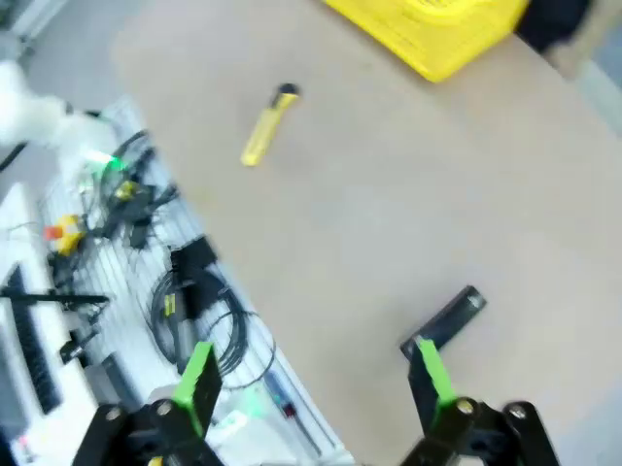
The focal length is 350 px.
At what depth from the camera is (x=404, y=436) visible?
400 mm

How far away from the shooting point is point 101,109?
188.4 cm

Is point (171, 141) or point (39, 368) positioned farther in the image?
point (39, 368)

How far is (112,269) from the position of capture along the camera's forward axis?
745 millimetres

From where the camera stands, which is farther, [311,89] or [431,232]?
[311,89]

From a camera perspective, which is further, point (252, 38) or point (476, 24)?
point (252, 38)

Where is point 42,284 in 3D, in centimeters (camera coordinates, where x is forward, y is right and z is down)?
(75.4, -73.0, 12.1)

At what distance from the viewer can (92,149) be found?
2.358 feet

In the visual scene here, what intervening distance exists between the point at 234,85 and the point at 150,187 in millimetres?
333

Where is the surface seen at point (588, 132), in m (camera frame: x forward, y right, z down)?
(0.386, 0.409, -0.159)

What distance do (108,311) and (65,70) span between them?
2609 mm

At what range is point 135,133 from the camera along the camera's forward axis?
2.515 feet

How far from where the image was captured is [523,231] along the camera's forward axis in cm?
40.1

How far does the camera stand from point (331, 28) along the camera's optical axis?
51.4cm

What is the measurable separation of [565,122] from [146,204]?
0.814m

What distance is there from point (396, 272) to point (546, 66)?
0.407 metres

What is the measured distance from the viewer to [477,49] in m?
0.414

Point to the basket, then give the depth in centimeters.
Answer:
[437,24], 28.0 centimeters
